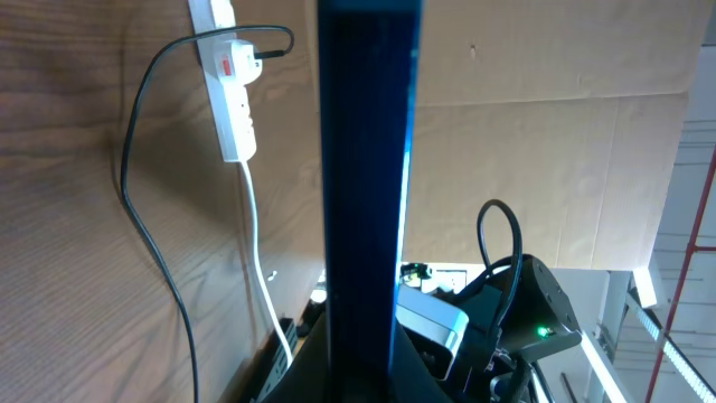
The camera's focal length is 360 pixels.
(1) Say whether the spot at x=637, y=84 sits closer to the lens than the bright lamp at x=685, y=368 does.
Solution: yes
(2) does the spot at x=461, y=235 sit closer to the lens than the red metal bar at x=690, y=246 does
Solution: yes
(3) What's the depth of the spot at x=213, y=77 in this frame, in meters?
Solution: 0.44
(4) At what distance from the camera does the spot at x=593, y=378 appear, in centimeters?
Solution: 377
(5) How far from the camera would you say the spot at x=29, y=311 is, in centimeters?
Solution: 25
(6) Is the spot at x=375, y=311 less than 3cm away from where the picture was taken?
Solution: no
